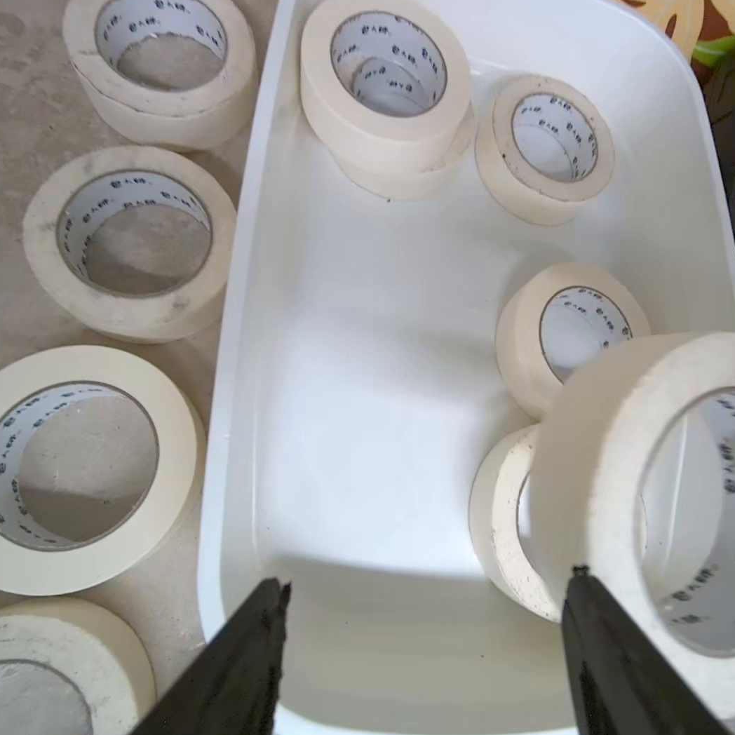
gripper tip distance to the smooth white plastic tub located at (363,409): 234 millimetres.
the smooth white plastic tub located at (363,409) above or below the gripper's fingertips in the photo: Above.
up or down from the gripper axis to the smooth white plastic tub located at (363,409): Down.
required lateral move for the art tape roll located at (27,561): Left.
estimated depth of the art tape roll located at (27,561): 228 millimetres.
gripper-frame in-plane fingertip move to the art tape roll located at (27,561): 198 millimetres left; 105 millimetres down.
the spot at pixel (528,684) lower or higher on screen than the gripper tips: Lower.
